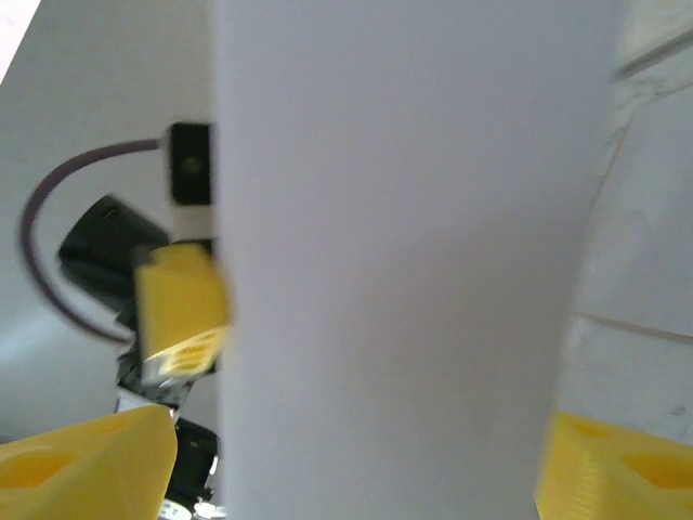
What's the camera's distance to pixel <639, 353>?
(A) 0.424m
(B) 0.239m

(A) 0.424m

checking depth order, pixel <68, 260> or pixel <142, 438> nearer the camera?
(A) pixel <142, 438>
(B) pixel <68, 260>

(A) pixel <142, 438>

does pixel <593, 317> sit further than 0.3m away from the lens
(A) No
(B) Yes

(B) Yes

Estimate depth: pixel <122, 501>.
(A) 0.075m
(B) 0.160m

(A) 0.075m

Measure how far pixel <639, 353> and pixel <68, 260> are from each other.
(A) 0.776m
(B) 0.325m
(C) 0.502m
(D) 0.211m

(C) 0.502m

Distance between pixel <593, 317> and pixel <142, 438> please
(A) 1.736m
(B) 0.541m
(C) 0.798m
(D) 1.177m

(B) 0.541m

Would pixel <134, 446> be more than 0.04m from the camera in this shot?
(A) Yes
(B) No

(A) Yes

